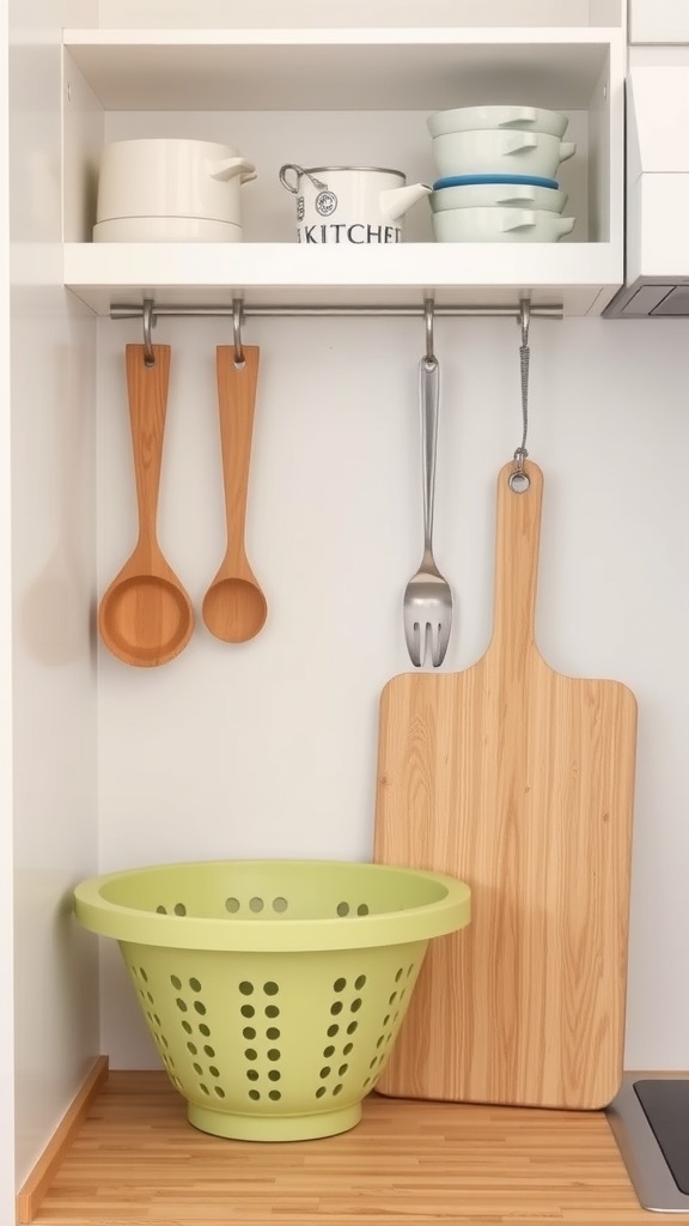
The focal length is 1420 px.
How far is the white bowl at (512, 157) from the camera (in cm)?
124.3
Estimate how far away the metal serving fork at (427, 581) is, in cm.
137.5
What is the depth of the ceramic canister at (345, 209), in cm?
125.4
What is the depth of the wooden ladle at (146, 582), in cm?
137.9
